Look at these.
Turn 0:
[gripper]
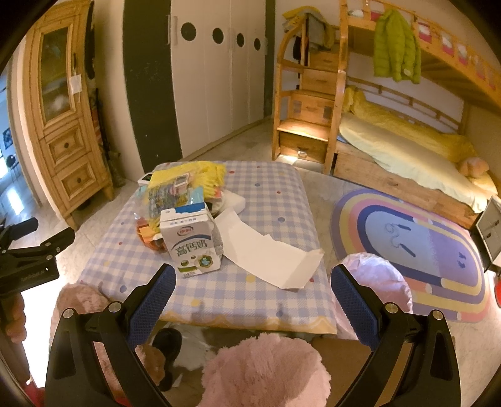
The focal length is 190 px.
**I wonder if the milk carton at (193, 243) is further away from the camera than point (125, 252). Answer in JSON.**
{"result": false}

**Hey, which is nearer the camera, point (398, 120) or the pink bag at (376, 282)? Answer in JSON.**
{"result": "pink bag at (376, 282)"}

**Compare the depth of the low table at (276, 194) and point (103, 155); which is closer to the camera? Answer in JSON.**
{"result": "low table at (276, 194)"}

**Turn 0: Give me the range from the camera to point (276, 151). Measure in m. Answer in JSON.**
{"result_m": 1.543}

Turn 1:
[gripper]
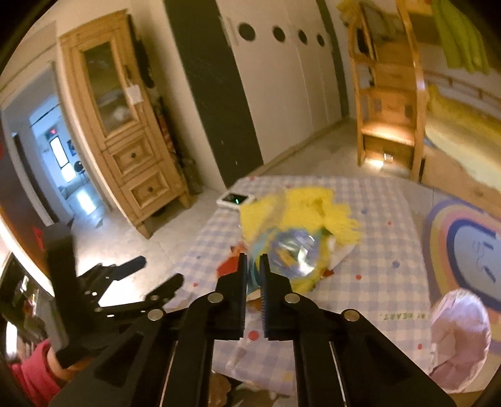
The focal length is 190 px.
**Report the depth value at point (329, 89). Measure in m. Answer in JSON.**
{"result_m": 1.738}

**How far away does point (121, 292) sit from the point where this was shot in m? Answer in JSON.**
{"result_m": 0.864}

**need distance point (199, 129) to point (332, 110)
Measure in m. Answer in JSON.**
{"result_m": 1.653}

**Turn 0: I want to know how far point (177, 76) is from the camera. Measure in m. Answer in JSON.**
{"result_m": 1.036}

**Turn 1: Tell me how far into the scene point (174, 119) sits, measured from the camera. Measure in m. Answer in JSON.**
{"result_m": 1.209}

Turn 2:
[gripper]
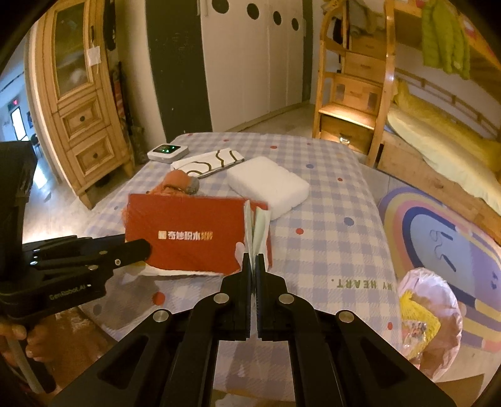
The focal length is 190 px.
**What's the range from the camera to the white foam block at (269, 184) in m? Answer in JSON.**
{"result_m": 0.237}

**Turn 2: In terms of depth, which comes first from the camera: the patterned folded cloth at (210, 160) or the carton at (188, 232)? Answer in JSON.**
{"result": "carton"}

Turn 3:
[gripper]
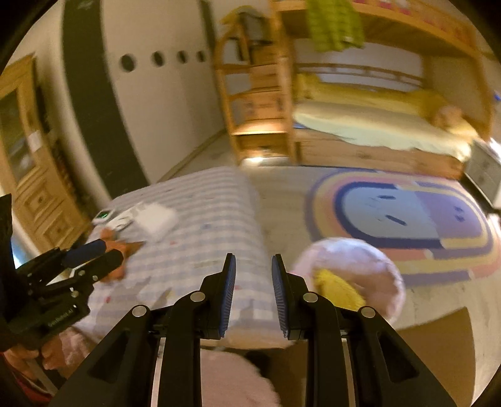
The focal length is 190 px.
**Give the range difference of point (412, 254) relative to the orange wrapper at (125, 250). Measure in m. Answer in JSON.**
{"result_m": 0.310}

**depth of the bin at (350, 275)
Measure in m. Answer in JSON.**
{"result_m": 0.470}

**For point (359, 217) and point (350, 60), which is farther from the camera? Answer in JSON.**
{"result": "point (350, 60)"}

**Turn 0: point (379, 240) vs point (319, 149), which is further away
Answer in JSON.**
{"result": "point (319, 149)"}

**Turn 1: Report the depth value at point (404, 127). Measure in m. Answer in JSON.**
{"result_m": 1.018}

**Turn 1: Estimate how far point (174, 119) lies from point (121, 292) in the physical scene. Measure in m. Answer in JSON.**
{"result_m": 1.212}

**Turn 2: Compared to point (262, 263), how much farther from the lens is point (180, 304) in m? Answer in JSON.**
{"result_m": 0.052}

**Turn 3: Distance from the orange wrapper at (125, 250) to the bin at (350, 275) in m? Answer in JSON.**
{"result_m": 0.555}

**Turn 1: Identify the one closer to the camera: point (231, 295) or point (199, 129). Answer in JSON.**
{"result": "point (231, 295)"}

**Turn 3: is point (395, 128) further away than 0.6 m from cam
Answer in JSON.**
{"result": true}

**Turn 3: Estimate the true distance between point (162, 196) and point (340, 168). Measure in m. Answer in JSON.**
{"result_m": 1.191}

